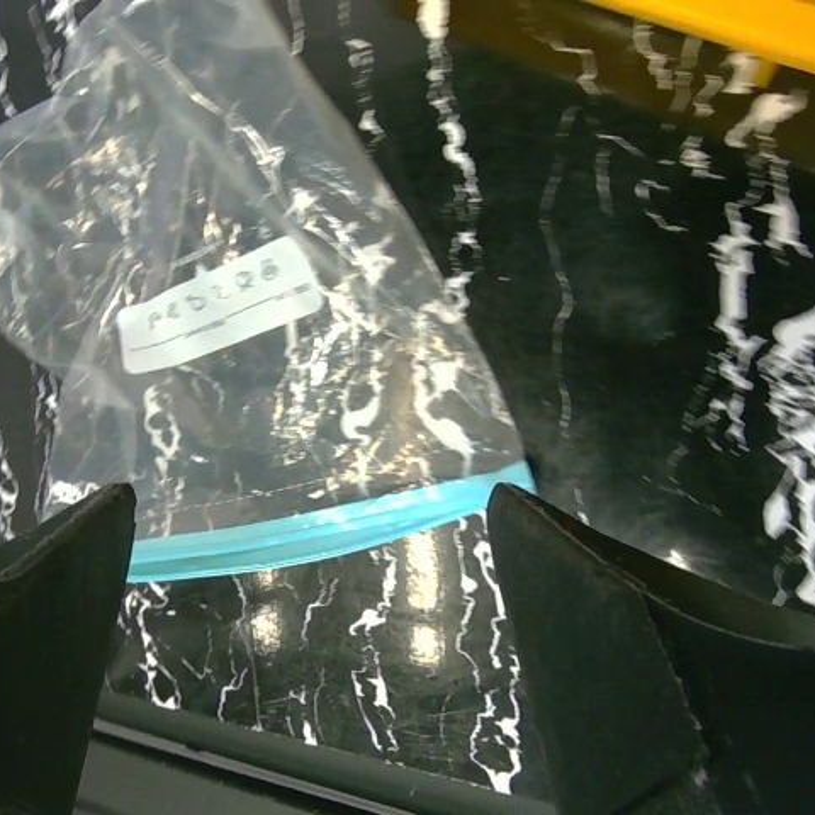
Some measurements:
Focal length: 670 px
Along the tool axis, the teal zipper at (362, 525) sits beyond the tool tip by 8 cm.
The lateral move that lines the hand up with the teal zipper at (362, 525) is 2 cm right.
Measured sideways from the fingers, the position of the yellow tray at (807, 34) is 16 cm right.
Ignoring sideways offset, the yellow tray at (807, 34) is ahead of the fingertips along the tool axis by 16 cm.
